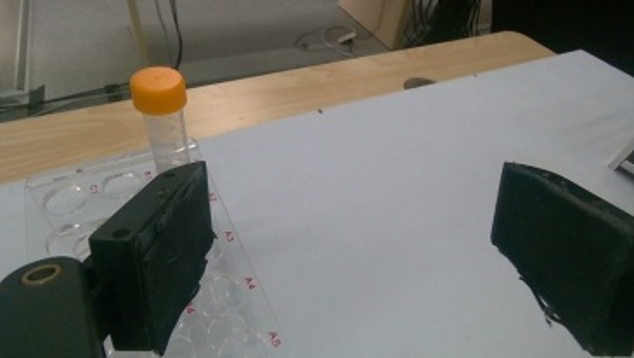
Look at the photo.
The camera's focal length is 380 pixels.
**The spot at (x=297, y=59) and the spot at (x=390, y=108): which one is nearer to the camera?**
The spot at (x=390, y=108)

**Which of the two, the spot at (x=71, y=154) or the spot at (x=302, y=242), is further from the camera?**
The spot at (x=71, y=154)

**Which is closest to the camera between the spot at (x=544, y=54) and the spot at (x=286, y=329)?**
The spot at (x=286, y=329)

**What's the distance to the spot at (x=394, y=135) from the camera position?**
334 mm

**How far apart, point to point, are the spot at (x=71, y=154) and the spot at (x=394, y=135)?**
272 mm

